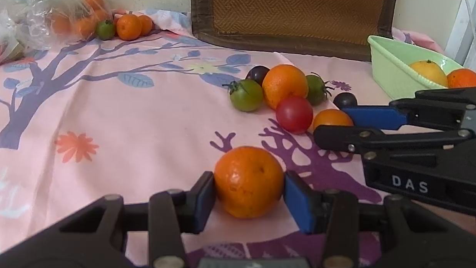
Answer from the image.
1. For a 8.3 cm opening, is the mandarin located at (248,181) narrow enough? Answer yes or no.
Yes.
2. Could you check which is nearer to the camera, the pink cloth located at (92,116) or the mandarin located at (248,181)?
The mandarin.
